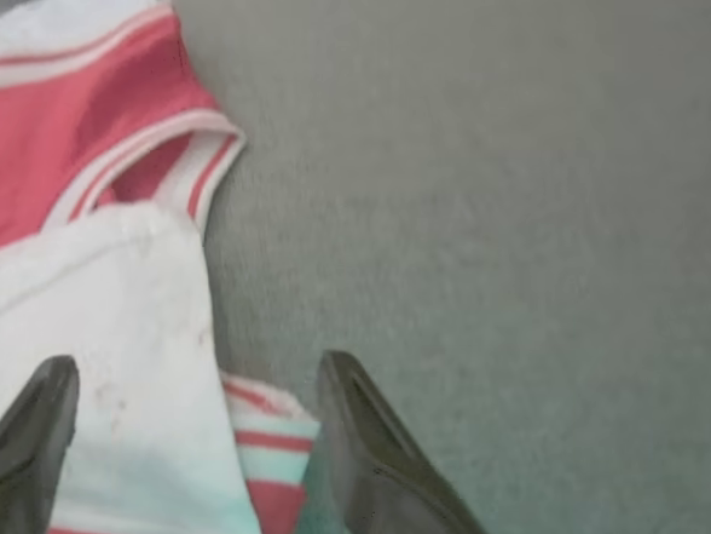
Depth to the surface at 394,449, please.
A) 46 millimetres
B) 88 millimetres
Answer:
B)
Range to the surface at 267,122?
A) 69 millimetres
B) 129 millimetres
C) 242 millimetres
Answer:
C)
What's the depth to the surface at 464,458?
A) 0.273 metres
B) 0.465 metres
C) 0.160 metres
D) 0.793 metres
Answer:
C)
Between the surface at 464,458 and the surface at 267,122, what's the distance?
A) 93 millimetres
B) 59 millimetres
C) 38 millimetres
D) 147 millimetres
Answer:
D)
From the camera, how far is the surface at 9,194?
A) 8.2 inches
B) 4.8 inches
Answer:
A)
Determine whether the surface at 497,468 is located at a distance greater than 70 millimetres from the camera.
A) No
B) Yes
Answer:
B)
